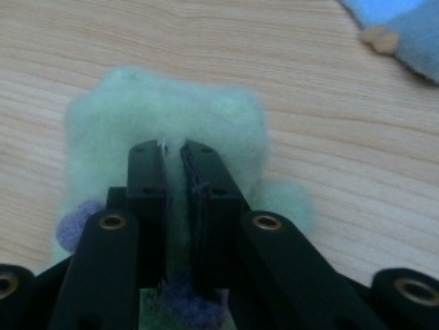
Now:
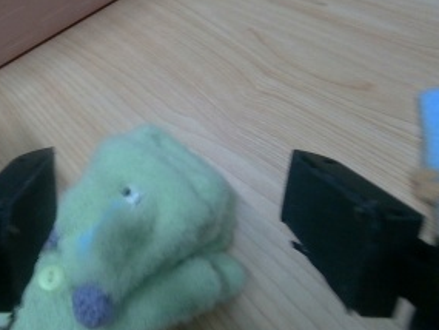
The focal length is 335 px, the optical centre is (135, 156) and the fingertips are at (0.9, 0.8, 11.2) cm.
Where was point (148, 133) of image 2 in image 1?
[124, 76]
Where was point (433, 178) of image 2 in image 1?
[381, 32]
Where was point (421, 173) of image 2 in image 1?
[367, 34]
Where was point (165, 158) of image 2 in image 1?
[170, 87]
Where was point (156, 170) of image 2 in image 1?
[169, 103]
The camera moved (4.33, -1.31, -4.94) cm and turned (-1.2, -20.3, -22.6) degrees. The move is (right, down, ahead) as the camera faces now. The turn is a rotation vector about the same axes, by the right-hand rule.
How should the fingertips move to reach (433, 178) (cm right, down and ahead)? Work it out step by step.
Same point in image 1: (381, 32)
Lens distortion: small
Corrected for the turn = (381, 32) rotated by (1.2, 20.3, 22.6) degrees = (700, 149)
Shift in x = 700 − 433 = 267 px
Pixels from centre = 700 − 135 = 565 px
Depth = (focal length × move right − pixels from centre × move ahead) / shift = (335 × 4.33 − 565 × (-4.94)) / 267 = (1450.55 − (-2791.1)) / 267 = 4241.65 / 267 = 15.9 cm
Right of the camera ≈ 14.3 cm
Down from the camera ≈ 1.0 cm
From the fingertips = (right, down, depth) − fingertips = (14.3, 1.0, 15.9) − (0.9, 0.8, 11.2) = (13.4, 0.2, 4.7) cm
Would the fingertips close on that exact spot? no
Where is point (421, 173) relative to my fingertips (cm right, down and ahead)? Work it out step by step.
Same point in image 1: (367, 34)
Lens distortion: small
Corrected for the turn = (367, 34) rotated by (1.2, 20.3, 22.6) degrees = (668, 144)
Shift in x = 668 − 421 = 247 px
Pixels from centre = 668 − 135 = 533 px
Depth = (focal length × move right − pixels from centre × move ahead) / shift = (335 × 4.33 − 533 × (-4.94)) / 247 = (1450.55 − (-2633.02)) / 247 = 4083.57 / 247 = 16.5 cm
Right of the camera = (x − centre x) × depth / focal length = (421 − 135) × 16.5 / 335 = 14.1 cm
Down from the camera = (y − centre y) × depth / focal length = (173 − 156) × 16.5 / 335 = 0.8 cm
From the fingertips = (right, down, depth) − fingertips = (14.1, 0.8, 16.5) − (0.9, 0.8, 11.2) = (13.2, 0.0, 5.3) cm
Would the fingertips close on that exact spot? no
